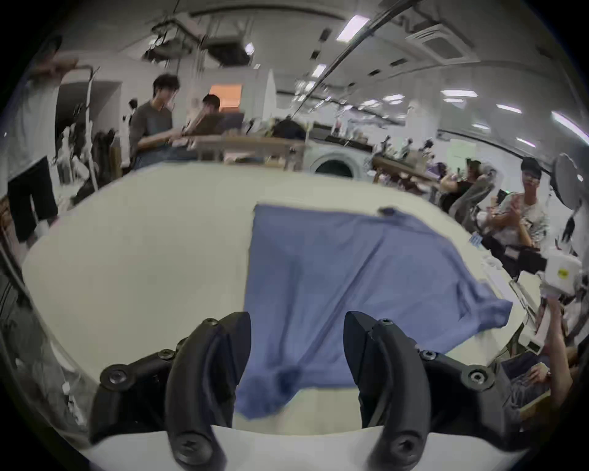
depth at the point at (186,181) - 64.2 cm.
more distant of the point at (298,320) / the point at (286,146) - The point at (286,146).
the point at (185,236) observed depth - 33.7 cm.
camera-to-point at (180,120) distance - 390.7 cm.
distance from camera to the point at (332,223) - 45.6 cm.
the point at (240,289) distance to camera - 25.6 cm.
